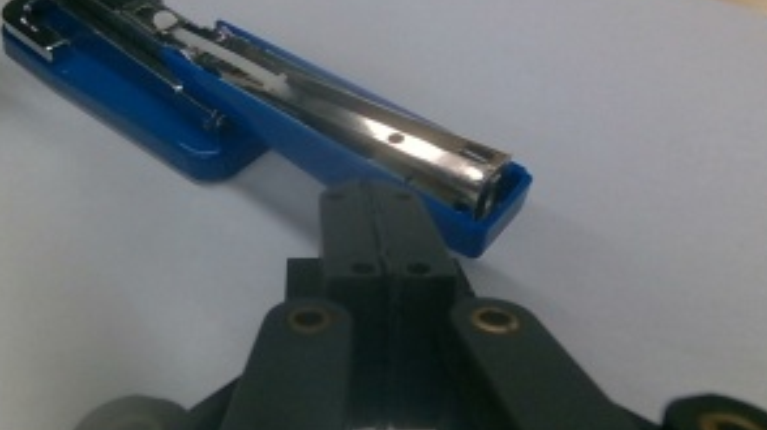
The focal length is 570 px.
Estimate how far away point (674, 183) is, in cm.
17.8
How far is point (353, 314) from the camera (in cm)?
7.5
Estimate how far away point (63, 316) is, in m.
0.148
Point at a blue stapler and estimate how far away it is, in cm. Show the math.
Location: (210, 95)
Edges: (215, 177), (280, 49)
Size in the image = √((280 - 215)² + (177 - 49)²) = 144 px
Real size ≈ 4.4 cm
Depth = focal length × real size / size in the image = 570 × 4.4 / 144 = 17.4 cm
